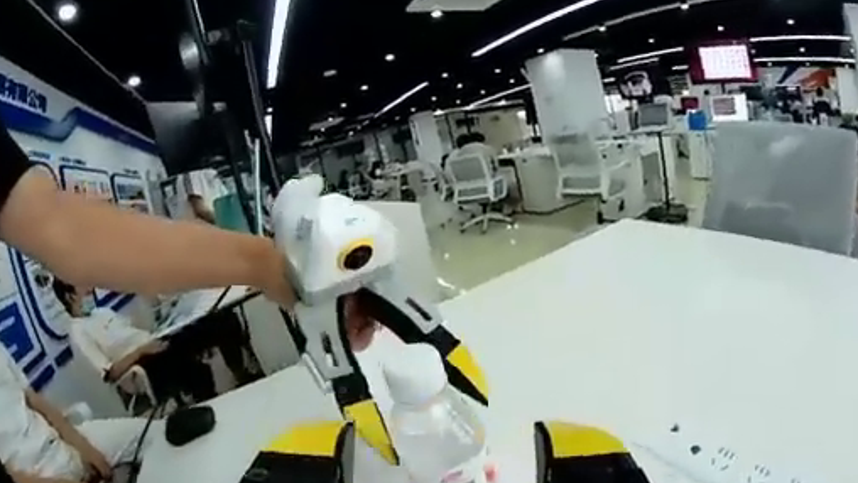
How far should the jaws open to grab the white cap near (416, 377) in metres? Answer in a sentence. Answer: The white cap near (416, 377) is roughly 0.033 m across.
